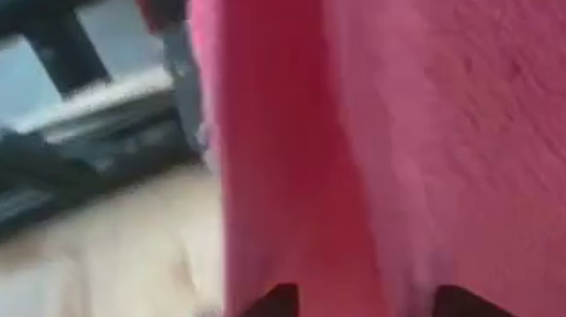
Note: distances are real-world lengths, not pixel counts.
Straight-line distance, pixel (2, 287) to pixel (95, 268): 6.0 cm.
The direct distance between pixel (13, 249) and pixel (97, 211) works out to 5.6 cm.
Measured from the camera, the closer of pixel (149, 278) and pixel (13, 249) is pixel (149, 278).
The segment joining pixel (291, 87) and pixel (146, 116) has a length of 31.9 cm.
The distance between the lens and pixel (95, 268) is 33.0 cm.
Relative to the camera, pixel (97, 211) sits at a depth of 37.4 cm.
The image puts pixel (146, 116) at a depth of 41.8 cm.
